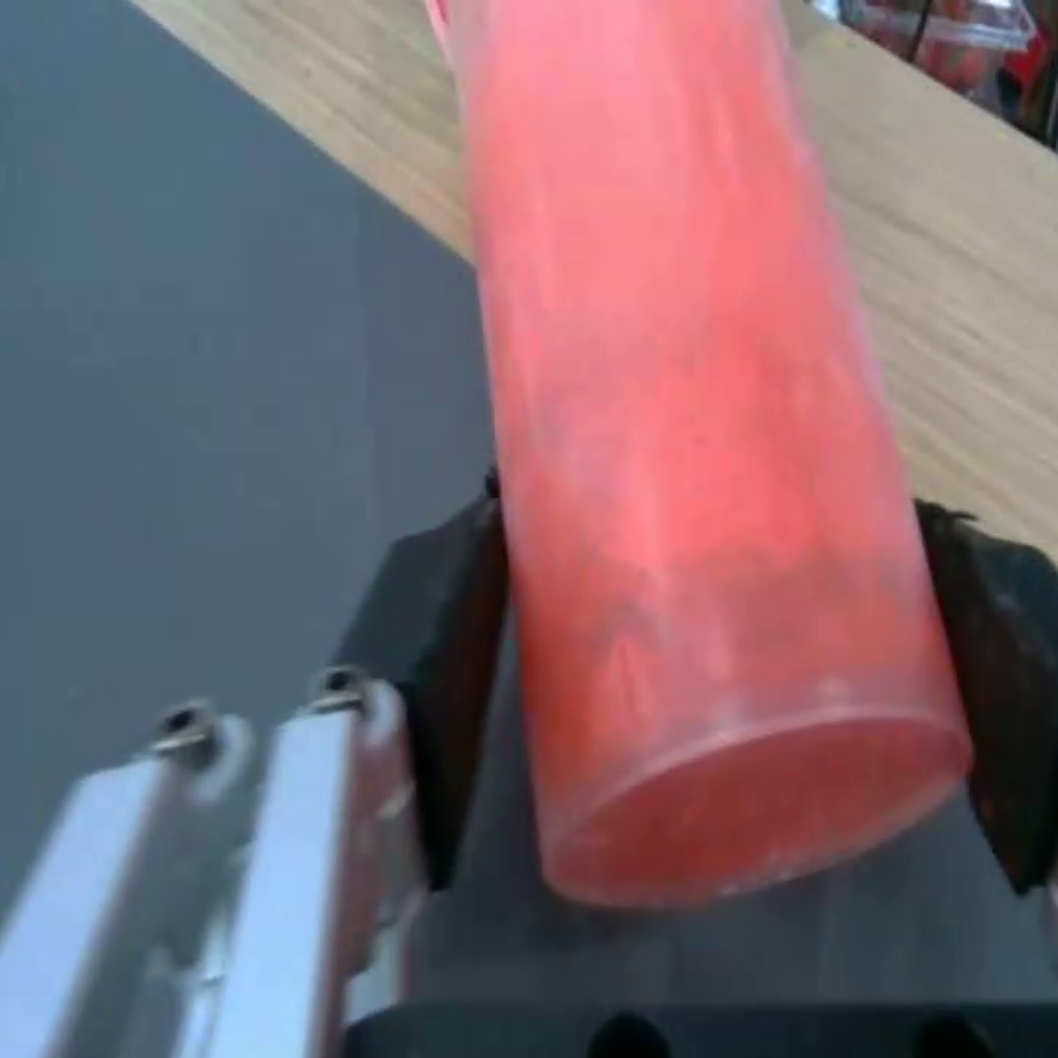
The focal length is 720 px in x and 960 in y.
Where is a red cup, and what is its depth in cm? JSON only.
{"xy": [683, 415], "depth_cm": 10.2}
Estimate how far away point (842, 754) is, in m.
0.096
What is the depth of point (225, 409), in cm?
15.8
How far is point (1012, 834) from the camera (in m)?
0.095
